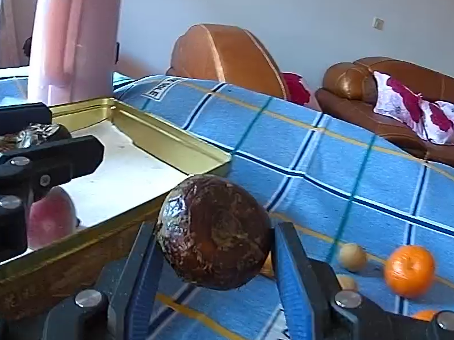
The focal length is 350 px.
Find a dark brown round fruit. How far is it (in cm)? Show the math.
Location: (212, 226)
Opposite edges: (161, 208), (264, 259)
Size in the image = √((264 − 161)² + (259 − 208)²) = 115 px
Real size ≈ 3.7 cm
Distance = focal length × real size / size in the image = 350 × 3.7 / 115 = 11.3 cm
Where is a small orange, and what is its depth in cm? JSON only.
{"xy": [411, 265], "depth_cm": 24.2}
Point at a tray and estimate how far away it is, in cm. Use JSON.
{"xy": [25, 285], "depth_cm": 16.6}
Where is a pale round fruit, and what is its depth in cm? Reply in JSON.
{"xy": [351, 254], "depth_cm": 27.4}
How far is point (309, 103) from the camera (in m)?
2.046
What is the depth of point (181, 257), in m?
0.101
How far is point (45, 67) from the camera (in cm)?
38.9
